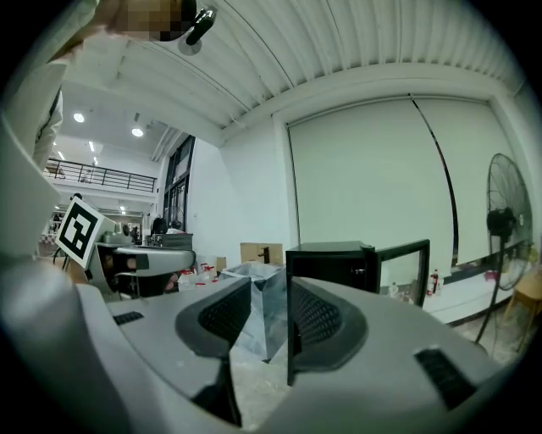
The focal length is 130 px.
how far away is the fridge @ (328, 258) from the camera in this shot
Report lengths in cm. approximately 48.3 cm
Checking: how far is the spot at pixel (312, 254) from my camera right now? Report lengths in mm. approximately 515 mm
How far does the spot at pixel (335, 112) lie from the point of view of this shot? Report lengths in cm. approximately 120.8 cm
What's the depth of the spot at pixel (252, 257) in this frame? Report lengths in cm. approximately 140.5 cm
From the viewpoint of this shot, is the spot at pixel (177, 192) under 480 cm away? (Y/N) Y
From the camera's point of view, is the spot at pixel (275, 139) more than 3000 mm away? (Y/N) N
